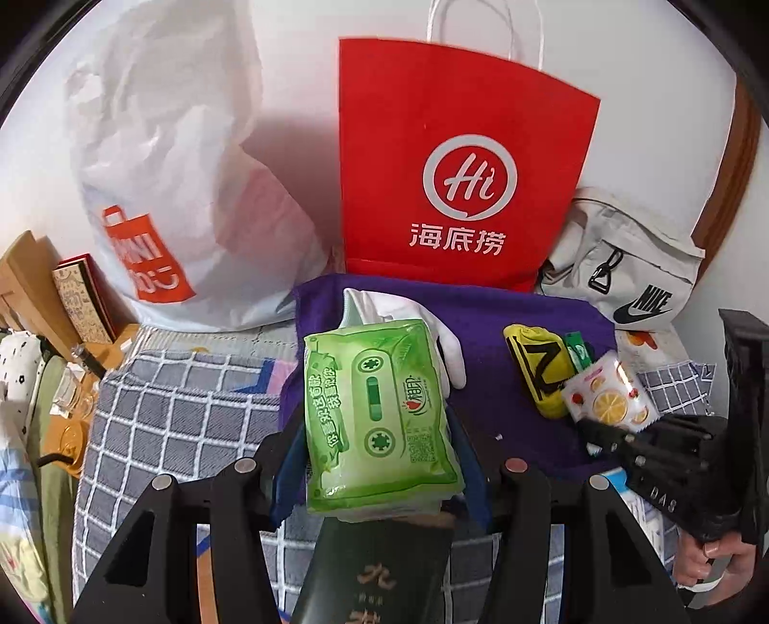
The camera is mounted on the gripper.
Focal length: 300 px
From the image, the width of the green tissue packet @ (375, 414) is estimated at 4.9 centimetres.
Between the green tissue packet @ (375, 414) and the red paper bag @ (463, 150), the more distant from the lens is the red paper bag.
